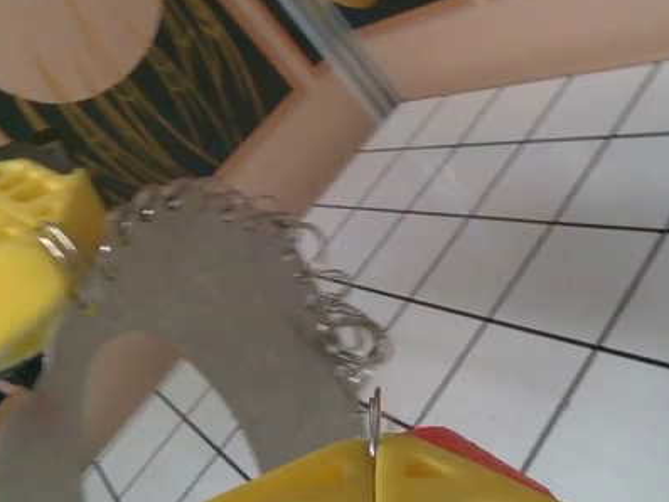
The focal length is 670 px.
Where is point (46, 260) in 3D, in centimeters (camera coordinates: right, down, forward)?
(-6.8, 0.2, 16.1)

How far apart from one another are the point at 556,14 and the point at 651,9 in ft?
0.33

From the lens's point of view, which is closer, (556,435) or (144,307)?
(144,307)

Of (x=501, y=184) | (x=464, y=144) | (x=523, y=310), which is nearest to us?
(x=523, y=310)

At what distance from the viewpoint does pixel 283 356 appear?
19.0 centimetres

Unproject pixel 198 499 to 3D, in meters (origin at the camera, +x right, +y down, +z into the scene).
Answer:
(-0.118, 0.216, 0.589)

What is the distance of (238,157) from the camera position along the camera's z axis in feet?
2.90

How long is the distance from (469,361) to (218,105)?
52.8cm

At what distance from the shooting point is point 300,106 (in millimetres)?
923

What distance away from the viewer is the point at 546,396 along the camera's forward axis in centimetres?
41.8

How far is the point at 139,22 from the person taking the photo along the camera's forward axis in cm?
80.6

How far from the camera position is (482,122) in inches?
28.80

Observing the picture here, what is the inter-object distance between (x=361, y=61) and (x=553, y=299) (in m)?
0.56

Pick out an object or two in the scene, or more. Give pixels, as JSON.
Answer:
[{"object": "keyring", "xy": [356, 344]}]

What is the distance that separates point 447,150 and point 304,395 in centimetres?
58.5

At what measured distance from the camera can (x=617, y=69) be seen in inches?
24.68

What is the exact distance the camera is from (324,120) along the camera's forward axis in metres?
0.94

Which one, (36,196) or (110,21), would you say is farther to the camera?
(110,21)
